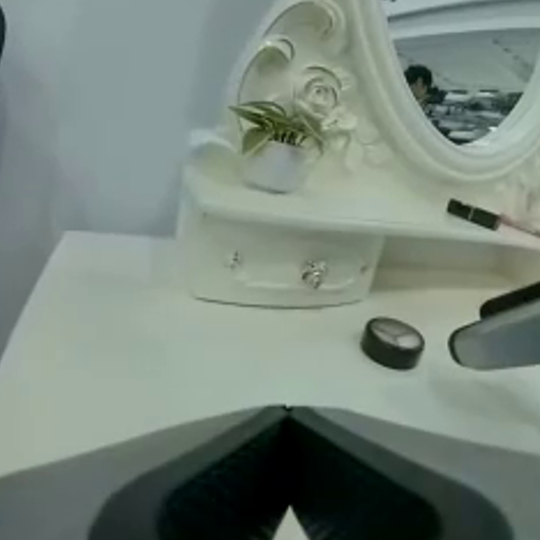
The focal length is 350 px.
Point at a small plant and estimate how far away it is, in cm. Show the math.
Pixel: (268, 121)
Edges: (242, 128), (318, 123)
Size in pixels = √((318 − 242)² + (128 − 123)²) = 76 px
Actual size ≈ 6.5 cm
Depth = focal length × actual size / size in pixels = 350 × 6.5 / 76 = 29.9 cm
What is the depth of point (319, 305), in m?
0.312
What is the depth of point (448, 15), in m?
3.441
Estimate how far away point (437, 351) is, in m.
0.280
